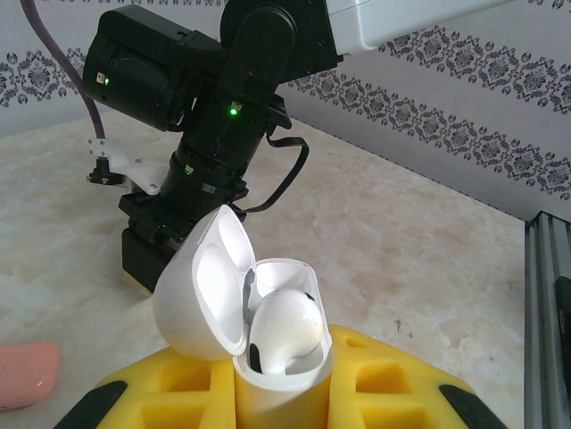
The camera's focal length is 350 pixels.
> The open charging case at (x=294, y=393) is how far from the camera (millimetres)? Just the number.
65
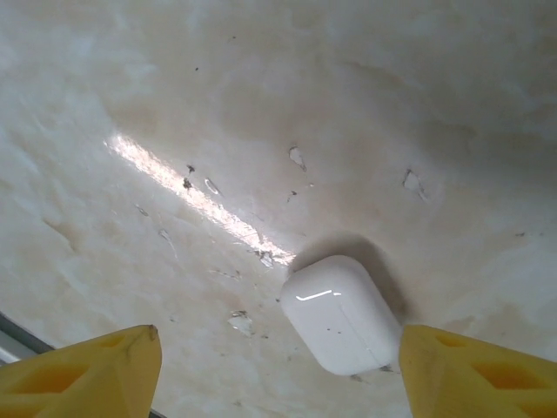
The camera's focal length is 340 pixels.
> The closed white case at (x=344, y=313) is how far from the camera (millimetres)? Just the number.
152
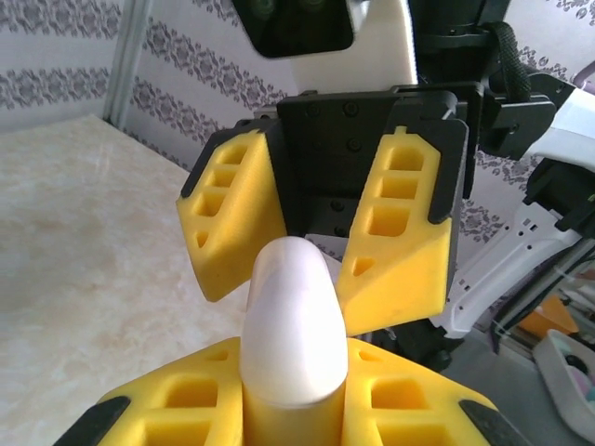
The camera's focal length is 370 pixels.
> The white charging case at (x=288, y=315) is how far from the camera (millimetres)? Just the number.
69
